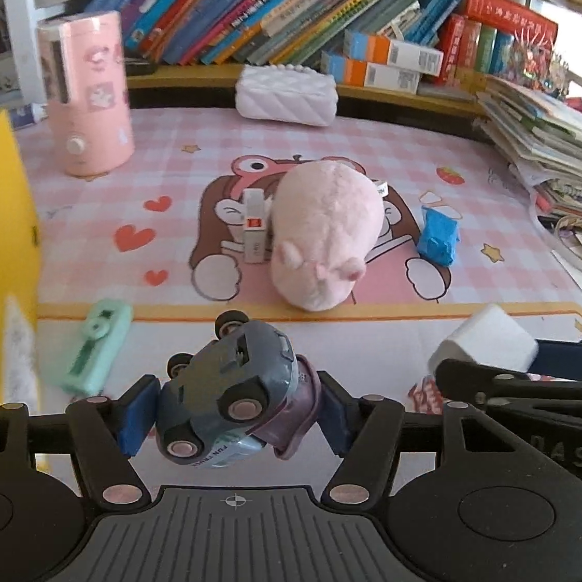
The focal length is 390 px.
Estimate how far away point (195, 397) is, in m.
0.118
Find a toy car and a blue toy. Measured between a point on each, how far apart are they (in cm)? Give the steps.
Toy car: at (245, 394), depth ≈ 11.2 cm
Blue toy: at (438, 237), depth ≈ 27.7 cm
Offset in the image plane ≈ 17.2 cm
Depth offset = 27.7 - 11.2 = 16.5 cm
Total distance = sqrt(offset in the image plane^2 + depth offset^2) = sqrt(17.2^2 + 16.5^2) = 23.8 cm
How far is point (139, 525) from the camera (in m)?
0.052
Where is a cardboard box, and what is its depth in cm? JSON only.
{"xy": [384, 50], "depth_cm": 44.3}
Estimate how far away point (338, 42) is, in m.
0.478
